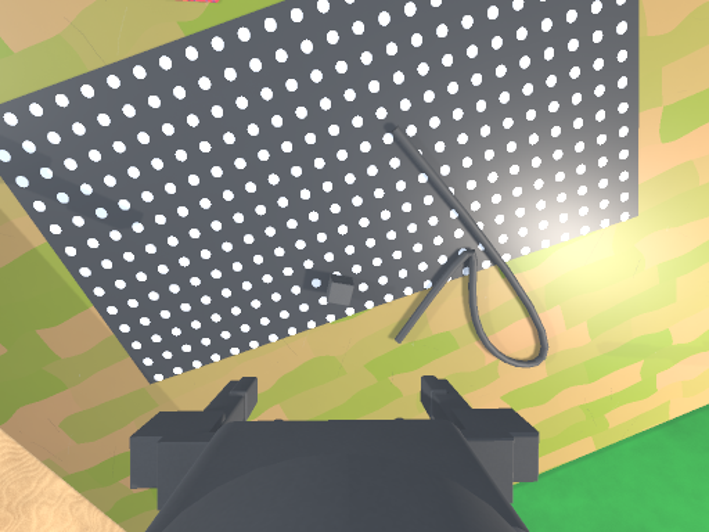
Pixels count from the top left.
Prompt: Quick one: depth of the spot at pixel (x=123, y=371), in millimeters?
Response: About 298 mm

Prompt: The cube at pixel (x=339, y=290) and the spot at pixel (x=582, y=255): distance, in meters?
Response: About 0.219 m

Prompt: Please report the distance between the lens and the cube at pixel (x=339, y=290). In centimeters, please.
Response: About 27.1 cm

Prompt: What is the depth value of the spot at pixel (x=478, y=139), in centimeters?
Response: About 25.8 cm

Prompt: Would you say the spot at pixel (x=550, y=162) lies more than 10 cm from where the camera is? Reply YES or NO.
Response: YES

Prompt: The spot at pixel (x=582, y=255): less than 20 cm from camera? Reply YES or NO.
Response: NO

